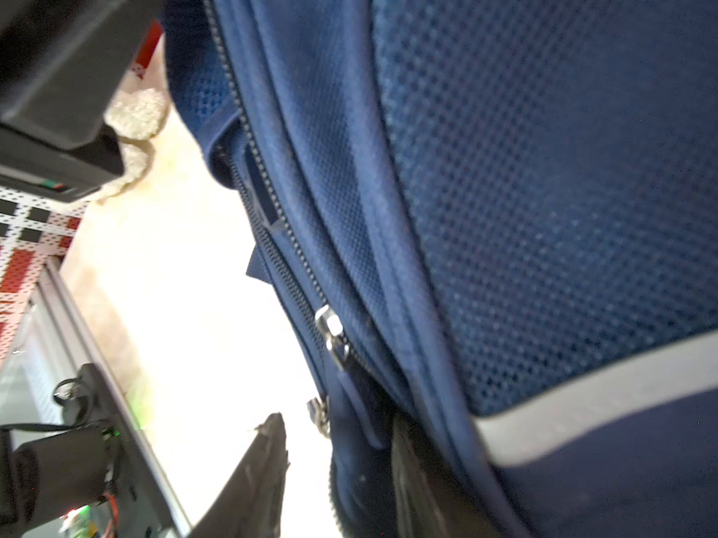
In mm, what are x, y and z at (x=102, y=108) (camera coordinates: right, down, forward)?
(-69, -41, 75)

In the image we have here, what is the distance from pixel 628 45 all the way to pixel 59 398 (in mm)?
486

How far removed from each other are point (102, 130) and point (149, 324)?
0.268m

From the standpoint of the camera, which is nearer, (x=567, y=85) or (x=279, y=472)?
(x=567, y=85)

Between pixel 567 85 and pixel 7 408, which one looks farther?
pixel 7 408

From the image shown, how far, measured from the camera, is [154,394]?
27.5cm

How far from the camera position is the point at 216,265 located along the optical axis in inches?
10.58

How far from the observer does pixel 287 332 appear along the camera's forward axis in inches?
8.87

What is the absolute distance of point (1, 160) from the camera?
0.233 feet

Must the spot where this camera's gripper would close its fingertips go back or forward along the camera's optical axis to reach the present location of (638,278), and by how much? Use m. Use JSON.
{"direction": "back", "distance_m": 0.038}

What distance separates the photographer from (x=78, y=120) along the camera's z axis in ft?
0.238

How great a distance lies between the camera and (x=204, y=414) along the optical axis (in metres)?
0.245

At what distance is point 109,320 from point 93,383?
6.6cm

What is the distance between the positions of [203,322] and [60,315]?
28.8 centimetres

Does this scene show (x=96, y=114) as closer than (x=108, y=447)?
Yes

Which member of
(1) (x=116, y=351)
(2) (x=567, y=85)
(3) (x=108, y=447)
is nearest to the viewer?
(2) (x=567, y=85)

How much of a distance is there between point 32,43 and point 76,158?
1.23 inches

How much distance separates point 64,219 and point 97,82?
0.513 meters

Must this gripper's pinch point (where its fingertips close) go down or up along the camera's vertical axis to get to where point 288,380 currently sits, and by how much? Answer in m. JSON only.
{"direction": "down", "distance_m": 0.026}

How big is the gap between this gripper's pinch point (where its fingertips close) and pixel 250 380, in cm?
16.1

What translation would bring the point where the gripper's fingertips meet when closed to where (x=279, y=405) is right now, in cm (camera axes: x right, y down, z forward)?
(-5.1, 4.3, 12.2)

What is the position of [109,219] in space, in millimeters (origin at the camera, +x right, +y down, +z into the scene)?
(-324, -59, 361)

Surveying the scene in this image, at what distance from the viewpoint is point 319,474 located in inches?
7.75

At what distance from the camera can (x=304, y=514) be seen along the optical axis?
0.196m

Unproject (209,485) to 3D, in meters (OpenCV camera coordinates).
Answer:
(-0.120, 0.161, 0.231)

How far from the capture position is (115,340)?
1.038 ft

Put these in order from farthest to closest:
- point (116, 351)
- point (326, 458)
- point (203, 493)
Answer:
point (116, 351) → point (203, 493) → point (326, 458)
